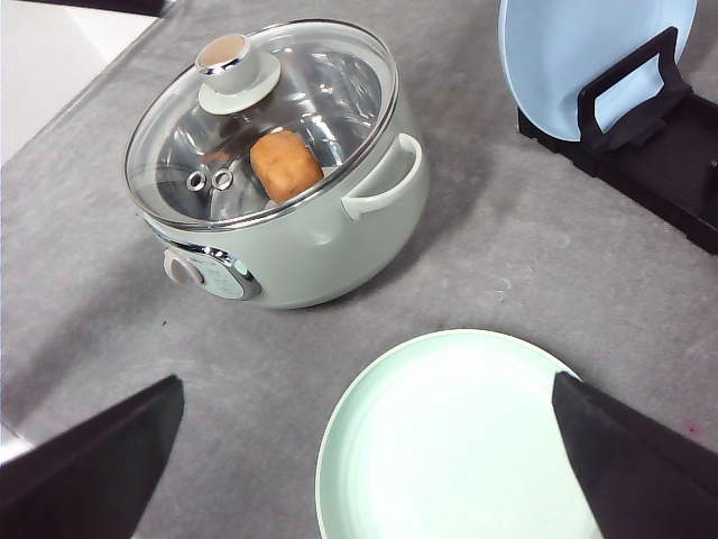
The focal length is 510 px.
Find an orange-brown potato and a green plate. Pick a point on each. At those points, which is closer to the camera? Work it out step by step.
Orange-brown potato: pixel (286, 165), depth ~ 43.7 cm
Green plate: pixel (449, 439), depth ~ 35.9 cm
Comparison: 35.9 < 43.7
Closer to the camera: green plate
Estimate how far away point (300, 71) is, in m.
0.488
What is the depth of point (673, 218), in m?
0.403
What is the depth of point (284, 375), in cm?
43.5
